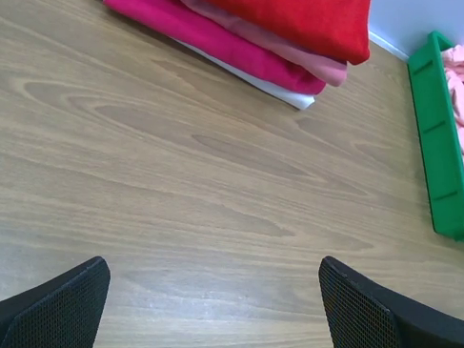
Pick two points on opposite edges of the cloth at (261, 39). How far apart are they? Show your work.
Actual size ~ 18.1 cm
Opposite edges: (182, 2), (345, 78)
Size in the image = sqrt((345 - 182)**2 + (78 - 2)**2) = 180 px
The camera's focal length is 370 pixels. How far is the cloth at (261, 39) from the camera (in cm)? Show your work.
Distance from the camera = focal length * actual size / size in the image = 370 * 18.1 / 180 = 37.2 cm
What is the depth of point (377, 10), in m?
0.611
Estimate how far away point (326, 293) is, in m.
0.142
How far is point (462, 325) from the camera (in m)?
0.080
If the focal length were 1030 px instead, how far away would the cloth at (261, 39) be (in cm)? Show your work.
Distance from the camera = focal length * actual size / size in the image = 1030 * 18.1 / 180 = 103.6 cm
